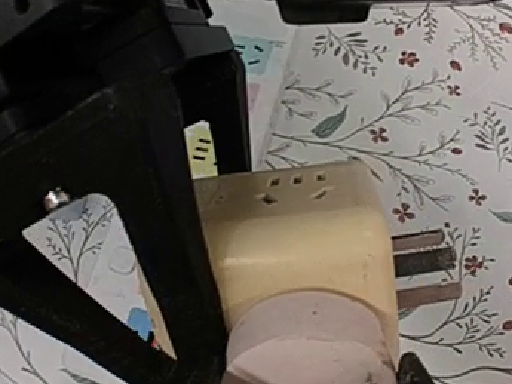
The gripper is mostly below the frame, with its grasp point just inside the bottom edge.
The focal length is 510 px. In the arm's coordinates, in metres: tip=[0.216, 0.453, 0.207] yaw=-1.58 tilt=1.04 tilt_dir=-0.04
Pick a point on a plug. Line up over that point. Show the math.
Plug: pixel (309, 374)
Where the gripper would land: (309, 380)
Gap right in the image ≈ -0.001 m
Gap up in the image ≈ 0.000 m
Image right, in the arm's axes = (cos(yaw), sin(yaw)) = (cos(-1.58), sin(-1.58)) = (-0.009, -1.000)
Image up, in the arm's axes = (-sin(yaw), cos(yaw)) = (1.000, -0.009)
Move = gap right * image right + gap up * image up = -0.001 * (-0.009, -1.000) + 0.000 * (1.000, -0.009) = (0.000, 0.001) m
New position = tip + move = (0.216, 0.453) + (0.000, 0.001) = (0.216, 0.454) m
Distance to move = sqrt(0.000^2 + 0.001^2) = 0.001 m
Lined up to begin with (within 0.02 m)? 0.001 < 0.02, so yes
